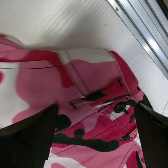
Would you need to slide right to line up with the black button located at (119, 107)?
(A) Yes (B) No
(A) Yes
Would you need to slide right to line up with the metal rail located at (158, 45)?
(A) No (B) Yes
(B) Yes
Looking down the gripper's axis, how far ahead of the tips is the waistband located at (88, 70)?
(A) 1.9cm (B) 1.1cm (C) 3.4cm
(C) 3.4cm
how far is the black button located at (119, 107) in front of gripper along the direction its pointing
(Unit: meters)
0.022m
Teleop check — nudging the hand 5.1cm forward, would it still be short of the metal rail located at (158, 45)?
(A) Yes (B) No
(A) Yes
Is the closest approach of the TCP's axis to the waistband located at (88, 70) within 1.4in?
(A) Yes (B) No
(A) Yes
